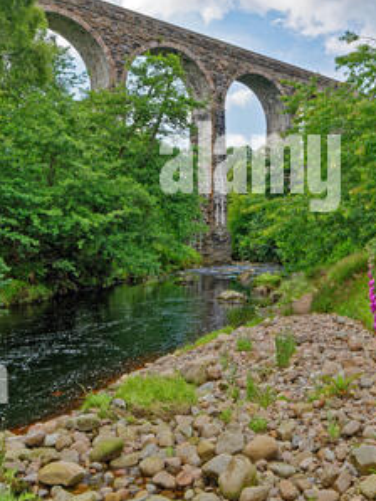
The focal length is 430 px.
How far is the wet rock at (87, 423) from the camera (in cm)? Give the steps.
Endpoints: (76, 423), (100, 423)
Physical size ≈ 15.7 cm
Apparent size = 100 − 76 = 24 px
Distance from the camera = focal length × physical size / apparent size = 430 × 15.7 / 24 = 281.3 cm
